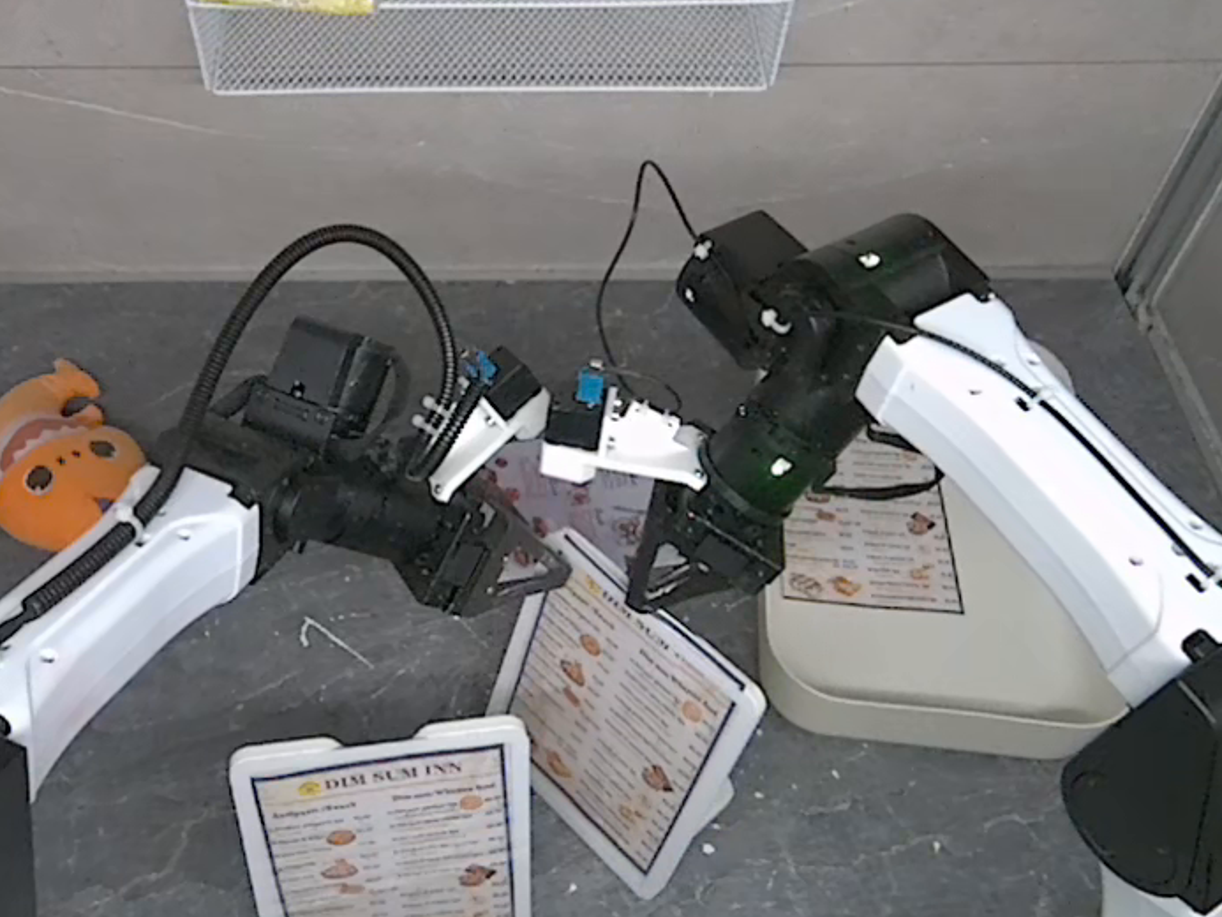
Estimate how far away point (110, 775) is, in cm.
92.5
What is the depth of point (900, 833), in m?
0.90
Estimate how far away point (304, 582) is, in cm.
102.8
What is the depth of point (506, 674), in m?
0.89
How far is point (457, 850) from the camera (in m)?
0.76
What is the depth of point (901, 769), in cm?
92.7
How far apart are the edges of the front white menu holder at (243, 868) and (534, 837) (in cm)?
17.3
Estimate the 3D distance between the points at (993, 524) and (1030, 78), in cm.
67.8
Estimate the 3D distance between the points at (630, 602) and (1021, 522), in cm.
26.0
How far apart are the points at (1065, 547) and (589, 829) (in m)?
0.46
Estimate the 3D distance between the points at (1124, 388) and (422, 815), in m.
0.78
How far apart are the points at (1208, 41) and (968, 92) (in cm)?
19.1
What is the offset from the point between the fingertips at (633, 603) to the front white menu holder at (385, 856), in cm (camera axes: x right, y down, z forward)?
-14.8, 15.0, 0.0
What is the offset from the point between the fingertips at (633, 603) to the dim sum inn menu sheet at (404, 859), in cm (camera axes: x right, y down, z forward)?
-13.6, 15.3, 0.3
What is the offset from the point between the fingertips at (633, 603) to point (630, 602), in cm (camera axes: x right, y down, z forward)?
-0.3, -0.3, -0.9
